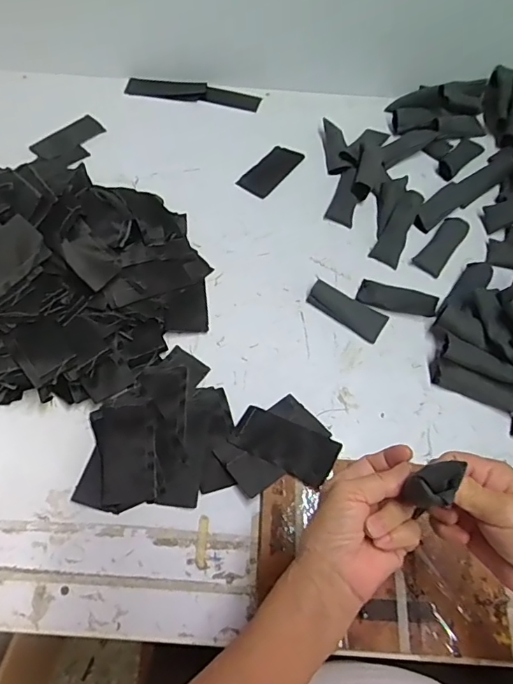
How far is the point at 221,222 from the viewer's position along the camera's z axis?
734 millimetres

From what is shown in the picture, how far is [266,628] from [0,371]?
1.269ft

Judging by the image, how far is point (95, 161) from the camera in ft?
2.593

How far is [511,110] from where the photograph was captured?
0.777m

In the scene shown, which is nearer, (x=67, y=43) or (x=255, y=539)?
(x=255, y=539)

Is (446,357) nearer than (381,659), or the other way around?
(381,659)

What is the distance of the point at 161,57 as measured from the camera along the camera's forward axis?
1013 millimetres

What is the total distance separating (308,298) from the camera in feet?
2.169

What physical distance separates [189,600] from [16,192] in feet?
1.652

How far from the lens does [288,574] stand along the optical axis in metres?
0.327

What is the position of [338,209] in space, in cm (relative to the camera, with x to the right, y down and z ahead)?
(12.2, -19.6, 73.8)

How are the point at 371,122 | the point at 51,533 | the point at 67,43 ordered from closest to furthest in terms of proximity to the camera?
the point at 51,533
the point at 371,122
the point at 67,43

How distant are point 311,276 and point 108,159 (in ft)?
1.276

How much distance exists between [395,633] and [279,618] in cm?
20.6

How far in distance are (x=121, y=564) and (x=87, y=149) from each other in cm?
62.8

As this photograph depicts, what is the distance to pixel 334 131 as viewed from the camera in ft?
2.695

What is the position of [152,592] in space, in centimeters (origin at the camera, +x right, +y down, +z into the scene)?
(-10.2, 24.3, 48.4)

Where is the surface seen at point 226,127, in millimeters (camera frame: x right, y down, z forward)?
(-52, -363, 845)

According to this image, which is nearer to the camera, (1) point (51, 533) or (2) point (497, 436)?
(1) point (51, 533)

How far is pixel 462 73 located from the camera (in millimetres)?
864

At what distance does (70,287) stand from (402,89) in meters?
0.740

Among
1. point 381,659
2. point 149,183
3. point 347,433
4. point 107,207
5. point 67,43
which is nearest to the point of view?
point 381,659

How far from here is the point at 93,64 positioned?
1.043 metres
